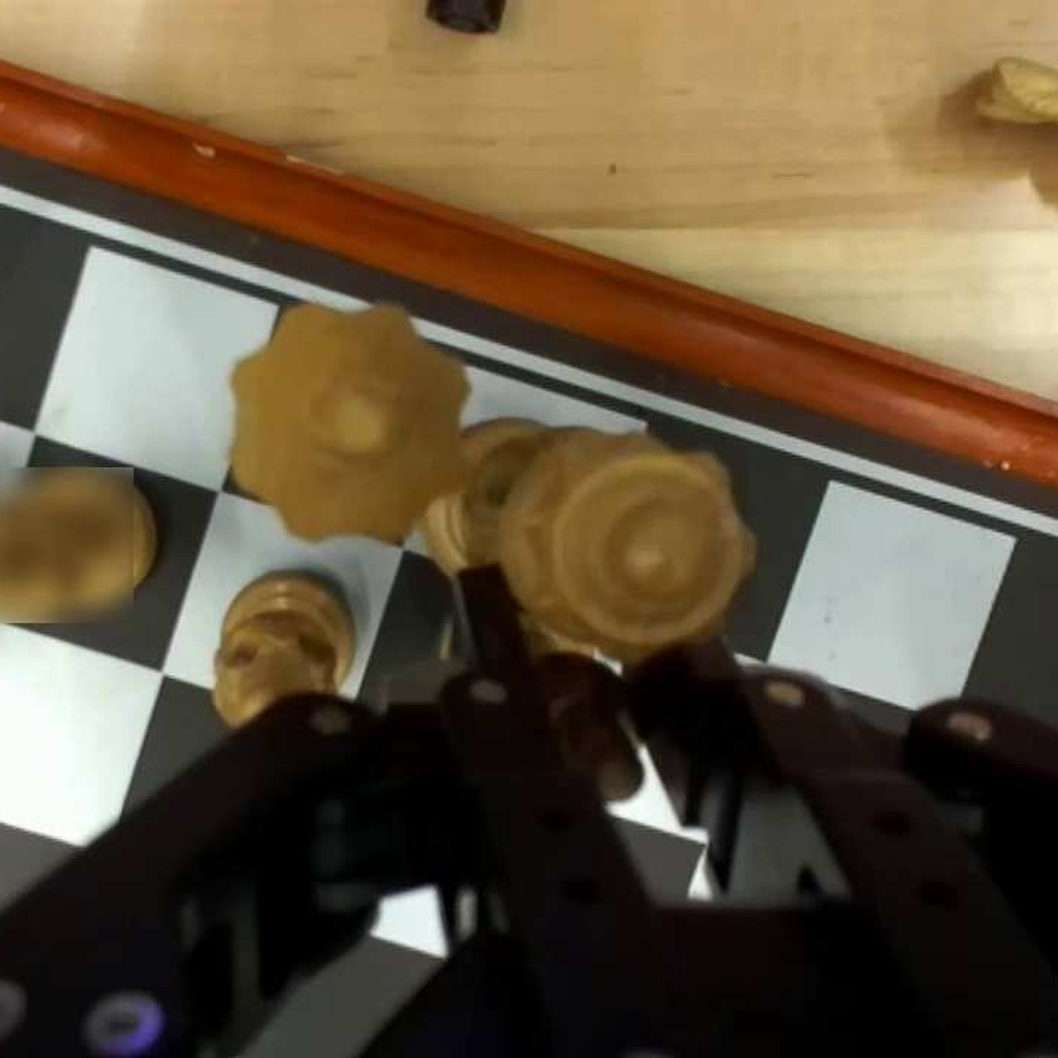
Input: In relation to the white rook at (626, 545), is the scalloped crown at (351, 419) right or left in the image?
Output: left
Input: In terms of width, is the scalloped crown at (351, 419) smaller than 5.8 cm? Return a boolean.
Output: true
